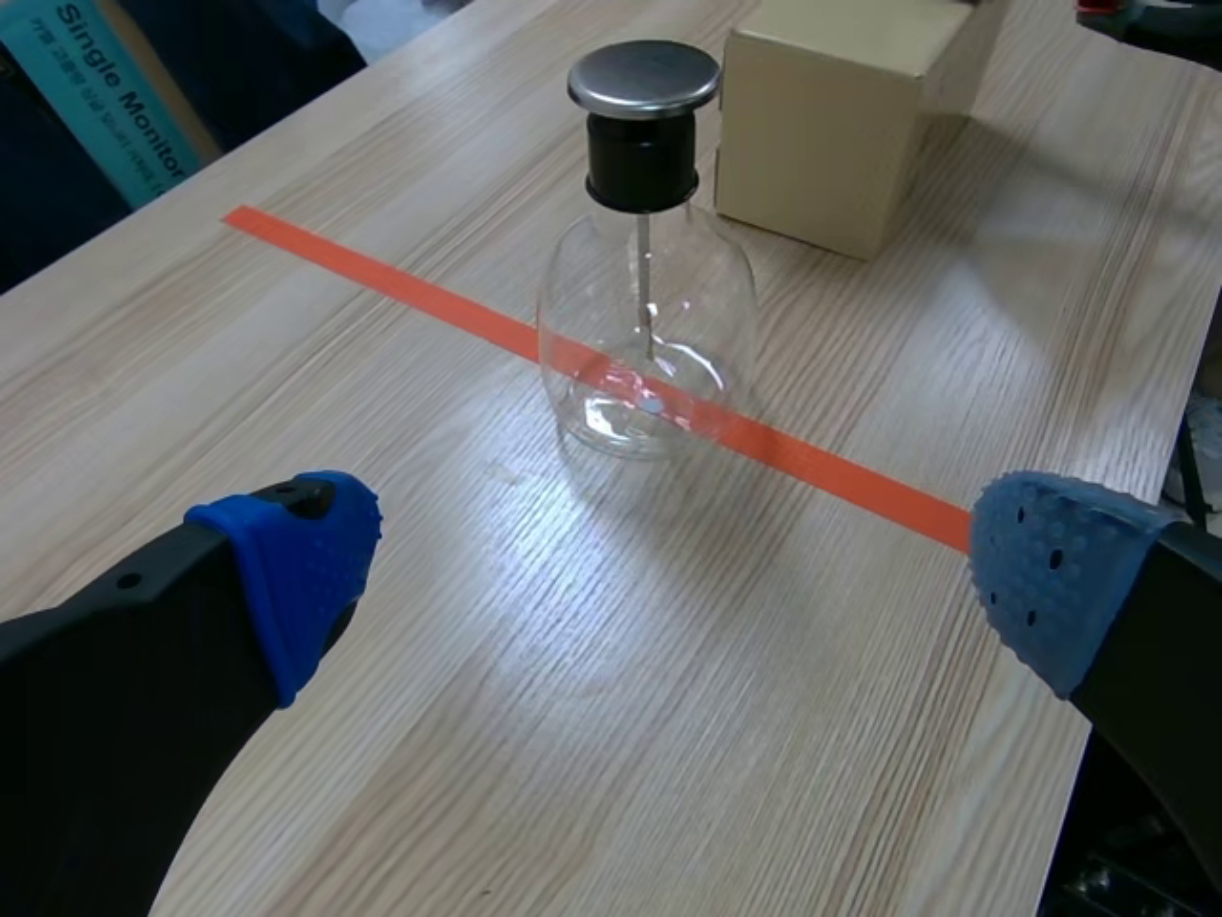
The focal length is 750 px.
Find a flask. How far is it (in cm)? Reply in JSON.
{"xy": [646, 297], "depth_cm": 27.7}
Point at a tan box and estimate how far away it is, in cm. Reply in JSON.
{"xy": [842, 86], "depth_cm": 34.7}
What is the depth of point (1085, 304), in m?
0.38
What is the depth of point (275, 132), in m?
0.53
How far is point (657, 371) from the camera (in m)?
0.29
